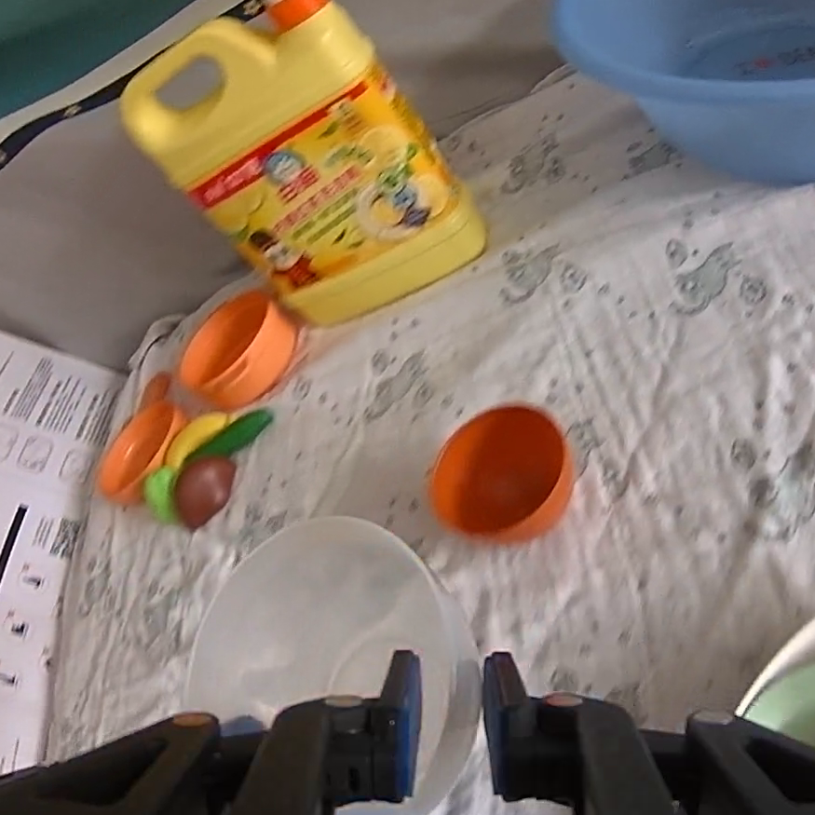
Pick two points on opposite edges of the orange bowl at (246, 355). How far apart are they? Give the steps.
True size ~ 8.5 cm
Edge pixels: (198, 394), (282, 311)
Size in pixels = sqrt((282 - 198)**2 + (394 - 311)**2) = 118 px
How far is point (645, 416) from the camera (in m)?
0.32
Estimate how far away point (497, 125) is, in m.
0.46
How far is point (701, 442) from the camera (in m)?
0.29
